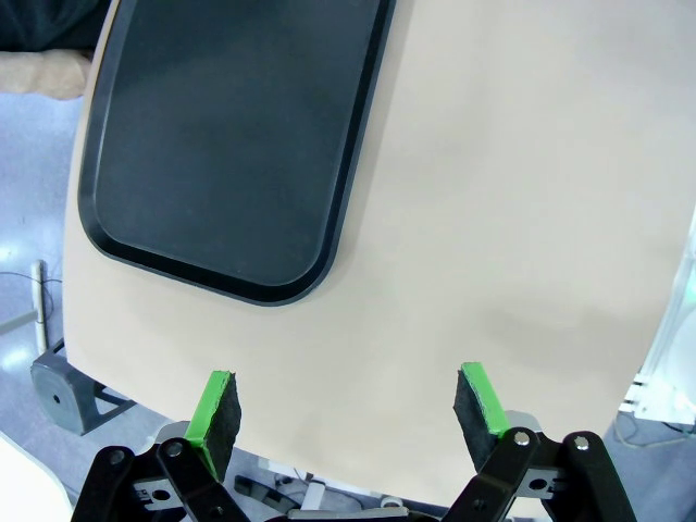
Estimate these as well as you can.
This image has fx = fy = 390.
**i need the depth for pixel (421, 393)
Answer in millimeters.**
About 325 millimeters.

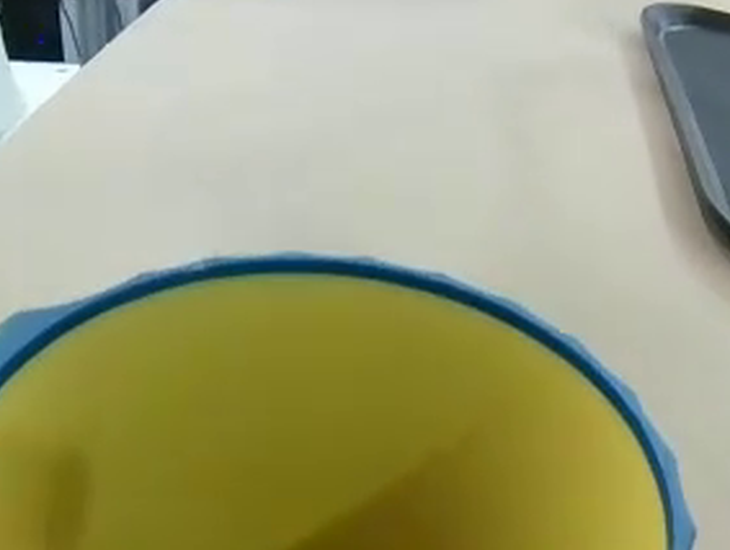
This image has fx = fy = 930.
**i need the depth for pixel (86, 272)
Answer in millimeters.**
About 320 millimeters.

